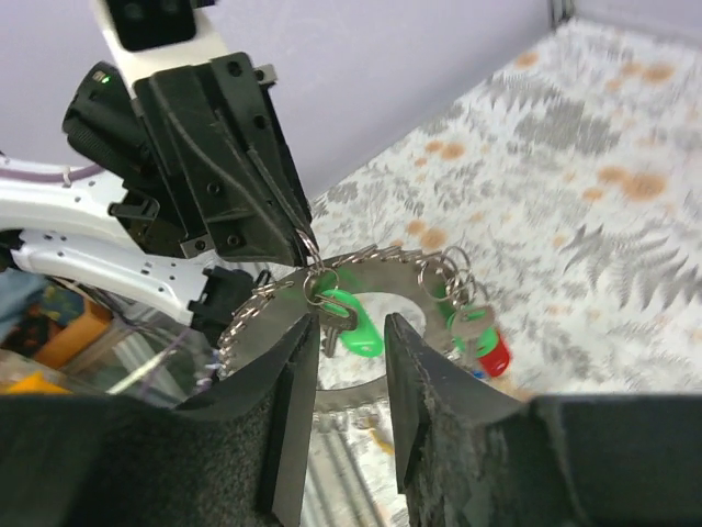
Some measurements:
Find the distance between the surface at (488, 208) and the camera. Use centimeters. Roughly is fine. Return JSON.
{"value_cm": 60}
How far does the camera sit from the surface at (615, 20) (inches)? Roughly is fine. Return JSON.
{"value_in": 28}
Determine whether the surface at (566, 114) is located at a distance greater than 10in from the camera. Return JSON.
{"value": true}
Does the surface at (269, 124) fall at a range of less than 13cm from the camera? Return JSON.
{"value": false}
